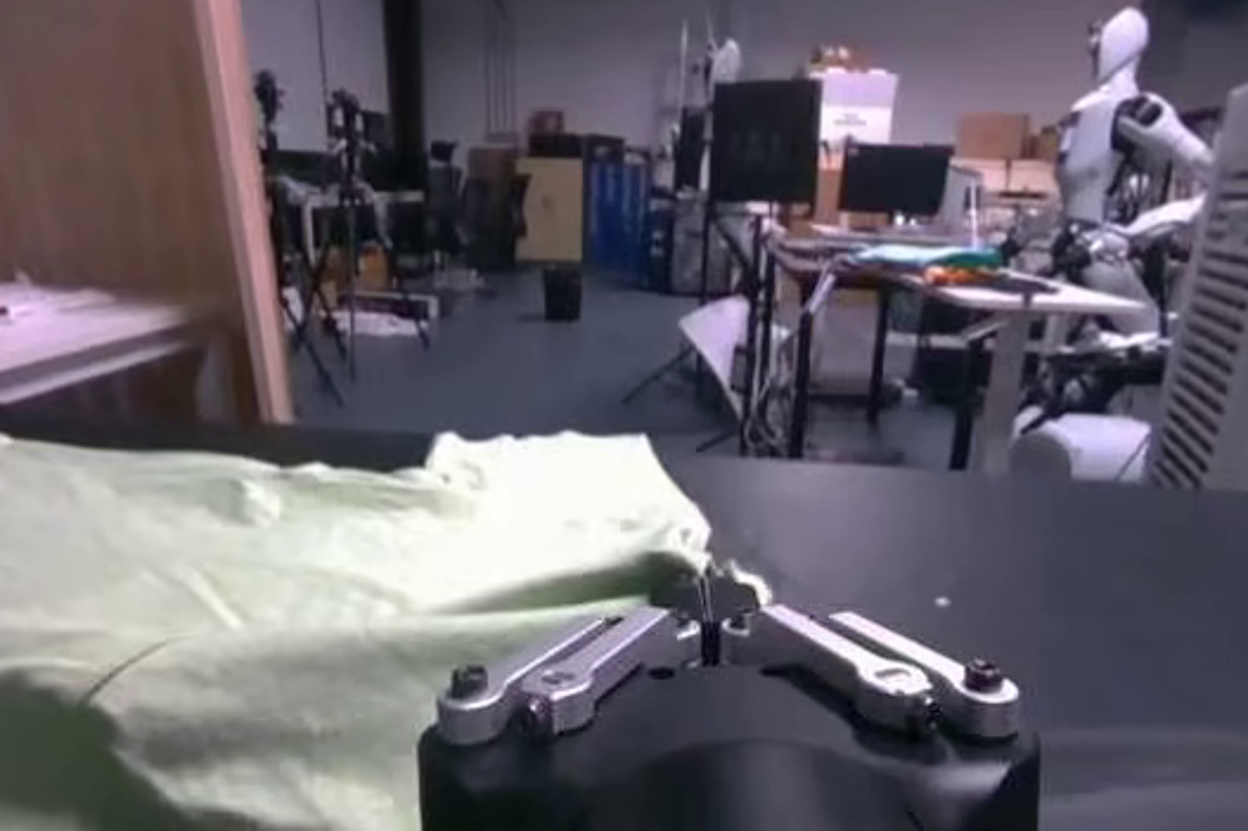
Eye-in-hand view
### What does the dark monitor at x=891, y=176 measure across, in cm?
roughly 31.1 cm

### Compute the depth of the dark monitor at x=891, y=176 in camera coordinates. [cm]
roughly 369.4 cm

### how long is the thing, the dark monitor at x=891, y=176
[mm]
roughly 488 mm

